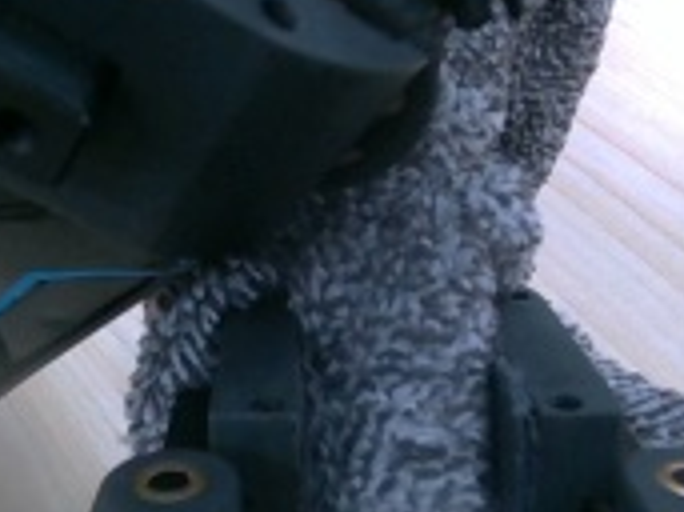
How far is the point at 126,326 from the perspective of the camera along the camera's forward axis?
0.782 ft

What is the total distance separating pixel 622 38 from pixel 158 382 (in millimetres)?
240

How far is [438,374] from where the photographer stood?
85 mm

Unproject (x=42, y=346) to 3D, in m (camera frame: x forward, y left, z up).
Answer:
(0.101, 0.036, -0.011)

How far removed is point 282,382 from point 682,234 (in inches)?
7.37

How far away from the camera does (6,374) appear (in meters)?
0.105

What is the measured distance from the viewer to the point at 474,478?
8.1 centimetres

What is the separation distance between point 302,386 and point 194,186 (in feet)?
0.081

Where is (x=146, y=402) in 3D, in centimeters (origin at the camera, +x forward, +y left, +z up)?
(9.2, 2.1, -1.6)

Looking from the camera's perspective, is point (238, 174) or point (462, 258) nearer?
point (238, 174)

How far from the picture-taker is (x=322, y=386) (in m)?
0.085

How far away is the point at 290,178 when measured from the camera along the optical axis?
0.066 m

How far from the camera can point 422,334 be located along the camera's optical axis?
0.086 m

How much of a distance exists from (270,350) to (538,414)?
0.084 feet

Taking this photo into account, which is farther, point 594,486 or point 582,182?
point 582,182

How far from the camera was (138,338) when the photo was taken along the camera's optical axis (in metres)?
0.235

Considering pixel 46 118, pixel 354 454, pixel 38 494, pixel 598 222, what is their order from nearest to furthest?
1. pixel 46 118
2. pixel 354 454
3. pixel 38 494
4. pixel 598 222

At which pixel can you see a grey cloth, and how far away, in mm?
(438, 474), 80 mm
